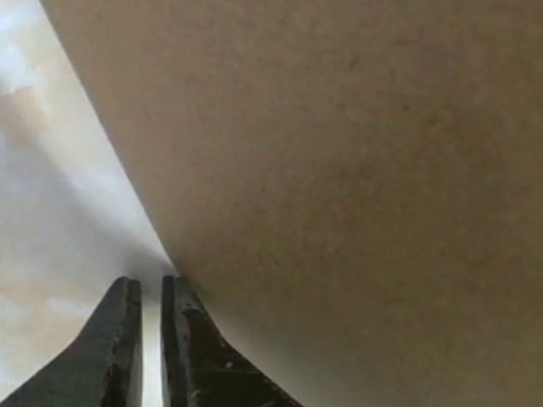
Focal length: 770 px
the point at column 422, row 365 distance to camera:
15.4 cm.
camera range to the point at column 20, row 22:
12.0 cm.
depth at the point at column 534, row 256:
13.8 cm.
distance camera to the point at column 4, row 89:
12.5 cm.
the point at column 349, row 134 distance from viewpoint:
12.7 cm.
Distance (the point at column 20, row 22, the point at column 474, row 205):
8.0 cm.
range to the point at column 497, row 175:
13.0 cm.
